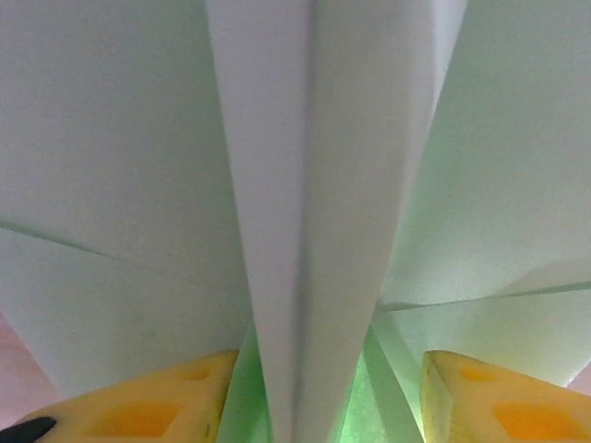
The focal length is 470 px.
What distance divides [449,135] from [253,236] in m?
0.040

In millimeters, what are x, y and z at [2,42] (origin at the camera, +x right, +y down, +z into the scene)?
(-47, -29, 78)

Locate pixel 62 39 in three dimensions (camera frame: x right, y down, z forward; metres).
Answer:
(-0.038, -0.030, 0.077)

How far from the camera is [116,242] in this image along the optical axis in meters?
0.088

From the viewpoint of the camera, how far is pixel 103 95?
8.0cm

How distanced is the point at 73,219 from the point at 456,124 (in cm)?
7.0

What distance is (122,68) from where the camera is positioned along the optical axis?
0.258ft

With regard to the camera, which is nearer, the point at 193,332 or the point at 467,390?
the point at 467,390

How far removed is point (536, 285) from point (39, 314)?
0.095 m

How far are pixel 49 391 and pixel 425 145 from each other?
0.291ft

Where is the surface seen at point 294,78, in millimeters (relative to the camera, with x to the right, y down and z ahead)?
(0, -24, 79)

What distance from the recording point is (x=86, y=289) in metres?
0.090

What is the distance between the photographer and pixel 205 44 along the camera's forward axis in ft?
0.254

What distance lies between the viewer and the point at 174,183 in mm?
85

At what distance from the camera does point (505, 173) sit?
0.082 metres

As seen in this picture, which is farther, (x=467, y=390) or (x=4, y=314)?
(x=4, y=314)

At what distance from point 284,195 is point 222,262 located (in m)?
0.017

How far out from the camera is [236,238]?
8.7 cm

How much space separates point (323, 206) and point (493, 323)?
0.041m

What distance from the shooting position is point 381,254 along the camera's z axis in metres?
0.086
